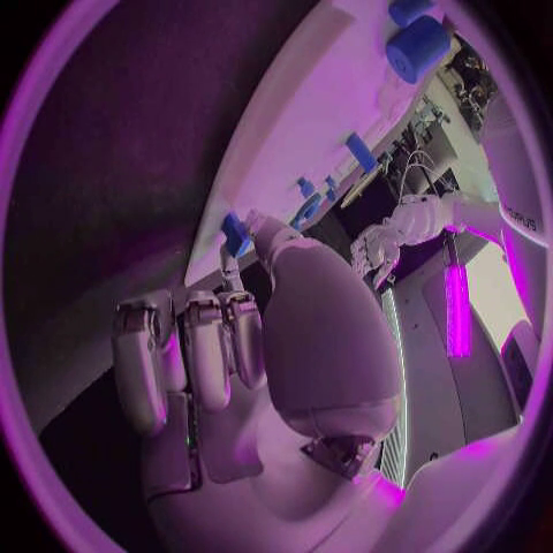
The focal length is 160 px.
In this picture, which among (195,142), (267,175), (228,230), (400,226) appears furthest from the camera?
(400,226)

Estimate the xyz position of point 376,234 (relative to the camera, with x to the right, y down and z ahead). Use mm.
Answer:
(277, -91, 354)

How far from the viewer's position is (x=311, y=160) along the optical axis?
0.379ft

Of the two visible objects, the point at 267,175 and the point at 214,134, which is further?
the point at 267,175

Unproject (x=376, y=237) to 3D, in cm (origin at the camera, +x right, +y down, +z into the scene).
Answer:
(27.5, -8.3, 35.2)

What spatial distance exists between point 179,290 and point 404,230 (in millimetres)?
464

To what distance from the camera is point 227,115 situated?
6.0 cm

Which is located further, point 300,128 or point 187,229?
point 187,229

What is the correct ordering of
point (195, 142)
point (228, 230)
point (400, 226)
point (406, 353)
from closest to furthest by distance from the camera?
point (195, 142) < point (228, 230) < point (400, 226) < point (406, 353)

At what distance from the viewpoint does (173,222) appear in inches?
3.54

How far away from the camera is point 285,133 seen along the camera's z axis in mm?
69

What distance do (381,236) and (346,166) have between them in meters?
0.20

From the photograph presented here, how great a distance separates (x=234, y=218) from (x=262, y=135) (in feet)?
0.21

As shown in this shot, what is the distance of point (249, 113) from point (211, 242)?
3.79 inches

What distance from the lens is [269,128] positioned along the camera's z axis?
6.3 centimetres

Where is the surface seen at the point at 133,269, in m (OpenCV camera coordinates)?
(-0.099, -0.005, 0.084)

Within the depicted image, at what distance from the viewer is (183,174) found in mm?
70

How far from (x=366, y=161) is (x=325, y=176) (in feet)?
0.38

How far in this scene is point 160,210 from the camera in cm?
7.4

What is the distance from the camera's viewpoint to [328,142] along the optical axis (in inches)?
4.23

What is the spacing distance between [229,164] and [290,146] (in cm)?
3.8

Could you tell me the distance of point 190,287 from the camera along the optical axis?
18.6cm

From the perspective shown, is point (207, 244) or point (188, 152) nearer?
point (188, 152)
